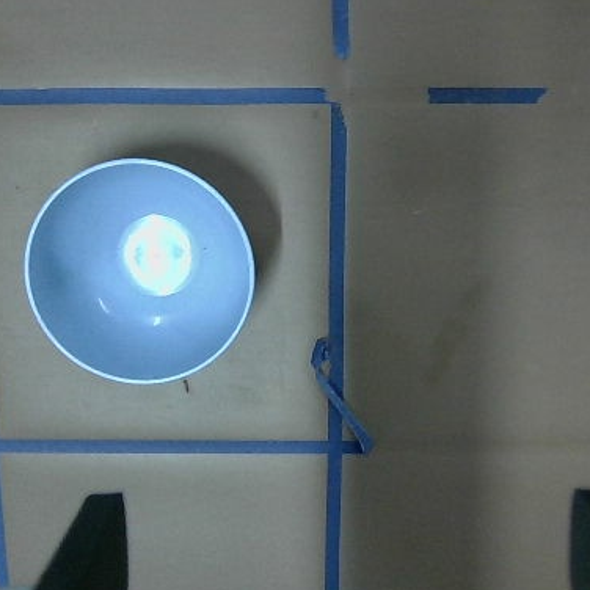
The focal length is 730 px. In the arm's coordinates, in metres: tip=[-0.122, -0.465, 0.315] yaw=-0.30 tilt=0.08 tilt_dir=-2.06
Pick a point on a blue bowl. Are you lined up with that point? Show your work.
Blue bowl: pixel (140, 258)
Going straight down, the gripper lands at: (322, 234)
Offset right in the image ≈ -0.119 m
Offset up in the image ≈ -0.014 m
Image right, in the arm's axes = (cos(yaw), sin(yaw)) = (cos(-0.30), sin(-0.30)) = (0.955, -0.296)
Image up, in the arm's axes = (-sin(yaw), cos(yaw)) = (0.296, 0.955)
Move = offset right × image right + offset up × image up = -0.119 × (0.955, -0.296) + (-0.014) × (0.296, 0.955) = (-0.118, 0.022) m
Target = tip + move = (-0.122, -0.465) + (-0.118, 0.022) = (-0.240, -0.443) m
Distance to move = √((-0.118)² + 0.022²) = 0.120 m
Lined up (within 0.02 m)? 0.120 ≥ 0.02, so no
